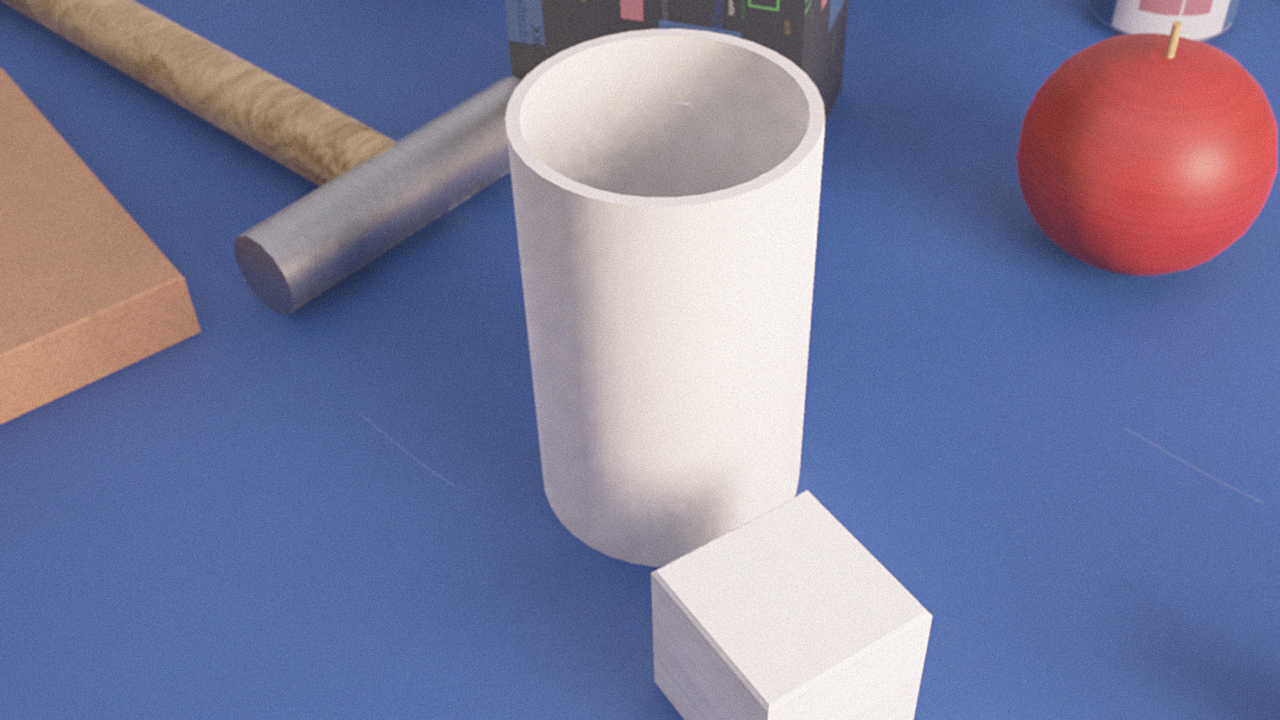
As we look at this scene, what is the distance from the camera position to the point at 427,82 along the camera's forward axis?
0.526m

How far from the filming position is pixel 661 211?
0.932 feet

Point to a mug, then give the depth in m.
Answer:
[666,282], 0.296 m

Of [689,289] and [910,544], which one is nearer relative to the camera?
[689,289]

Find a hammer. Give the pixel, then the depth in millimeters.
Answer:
(304, 140), 462 millimeters

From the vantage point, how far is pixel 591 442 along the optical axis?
33.6 cm

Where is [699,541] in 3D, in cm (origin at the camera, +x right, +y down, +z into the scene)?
(1.5, 4.4, 35.3)

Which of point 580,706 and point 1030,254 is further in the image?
point 1030,254

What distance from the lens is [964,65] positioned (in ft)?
1.722

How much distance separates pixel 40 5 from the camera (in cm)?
53.9

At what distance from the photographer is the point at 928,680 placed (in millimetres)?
333

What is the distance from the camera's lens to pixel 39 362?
0.398 meters

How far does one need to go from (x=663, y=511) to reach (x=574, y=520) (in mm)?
29

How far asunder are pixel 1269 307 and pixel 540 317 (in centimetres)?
23.0

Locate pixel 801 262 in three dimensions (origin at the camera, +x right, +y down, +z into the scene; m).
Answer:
(0.035, -0.021, 0.314)

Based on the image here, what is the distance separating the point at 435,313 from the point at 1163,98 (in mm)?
215

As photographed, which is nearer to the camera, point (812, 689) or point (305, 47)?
point (812, 689)

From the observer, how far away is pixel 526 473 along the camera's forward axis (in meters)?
0.383

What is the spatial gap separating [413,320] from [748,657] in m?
0.181
